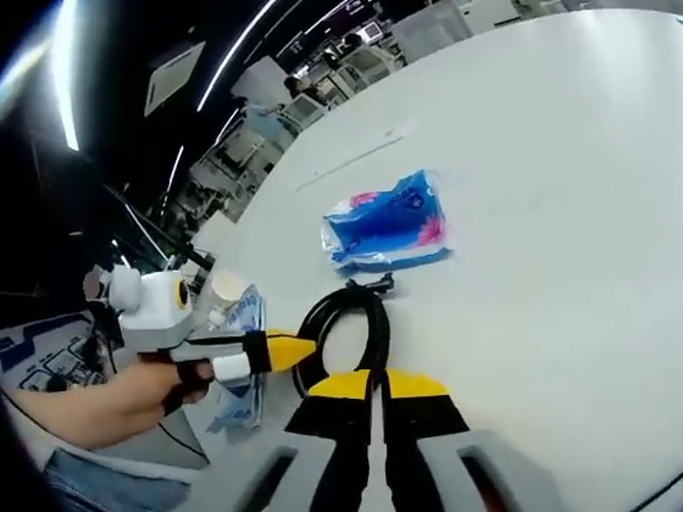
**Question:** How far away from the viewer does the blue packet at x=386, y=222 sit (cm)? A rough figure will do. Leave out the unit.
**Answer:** 24

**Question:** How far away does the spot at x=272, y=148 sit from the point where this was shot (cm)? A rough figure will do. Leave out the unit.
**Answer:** 444

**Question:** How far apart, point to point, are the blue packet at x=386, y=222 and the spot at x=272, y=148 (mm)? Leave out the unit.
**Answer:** 4845

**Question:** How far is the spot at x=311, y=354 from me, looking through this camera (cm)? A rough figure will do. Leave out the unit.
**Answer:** 23

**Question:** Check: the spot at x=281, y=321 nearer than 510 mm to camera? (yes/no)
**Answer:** yes

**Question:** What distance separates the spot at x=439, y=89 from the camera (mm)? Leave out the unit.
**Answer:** 399

